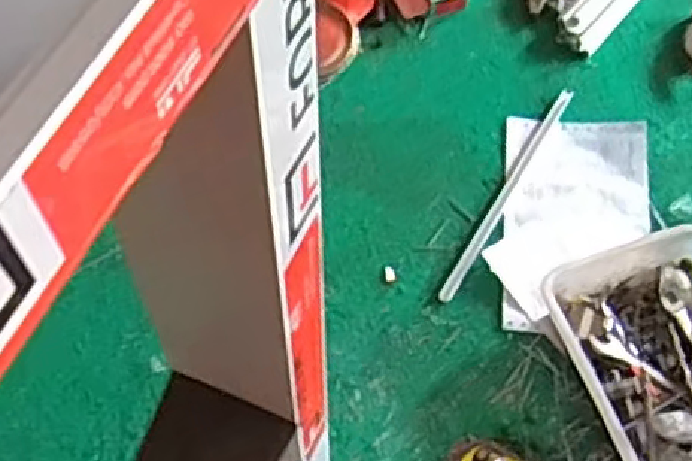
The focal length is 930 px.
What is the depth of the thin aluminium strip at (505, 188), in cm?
88.3
